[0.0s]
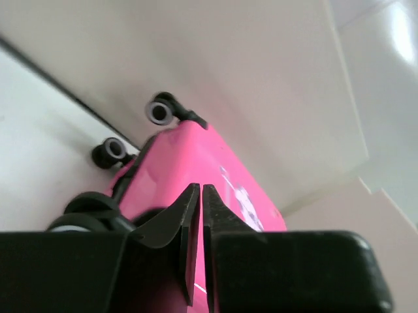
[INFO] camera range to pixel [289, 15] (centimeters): 52.3
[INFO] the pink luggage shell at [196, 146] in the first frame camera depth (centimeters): 40.5
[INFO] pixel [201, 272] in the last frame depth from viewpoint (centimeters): 25.6
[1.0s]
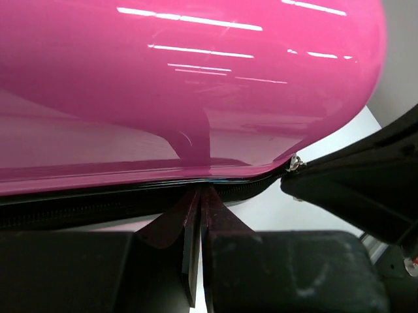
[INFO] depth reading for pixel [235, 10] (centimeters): 6.2
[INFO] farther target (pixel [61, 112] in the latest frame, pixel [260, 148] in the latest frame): pixel [260, 148] in the latest frame
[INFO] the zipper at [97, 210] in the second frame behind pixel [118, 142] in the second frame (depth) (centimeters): 3.7
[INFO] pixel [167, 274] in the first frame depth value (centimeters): 5.5
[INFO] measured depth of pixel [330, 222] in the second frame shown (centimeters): 34.4
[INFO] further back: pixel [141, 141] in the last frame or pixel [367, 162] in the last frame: pixel [367, 162] in the last frame
